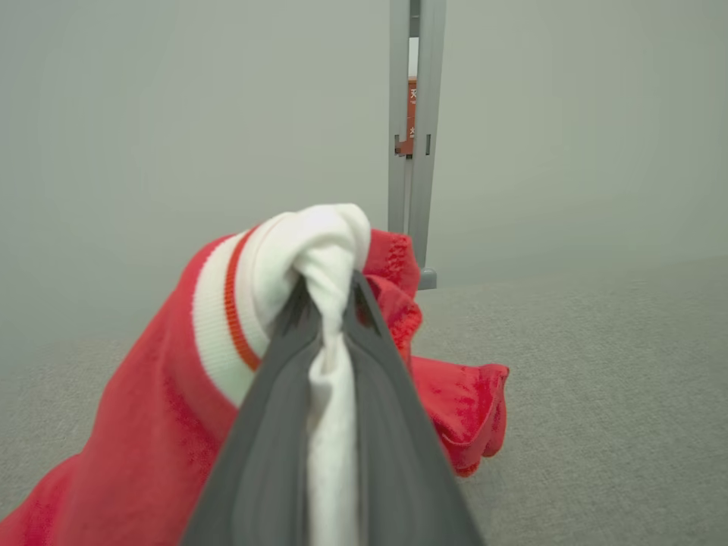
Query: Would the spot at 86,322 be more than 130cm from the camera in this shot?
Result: Nope.
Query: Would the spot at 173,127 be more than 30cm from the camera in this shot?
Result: Yep.
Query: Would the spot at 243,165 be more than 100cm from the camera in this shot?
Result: Nope.
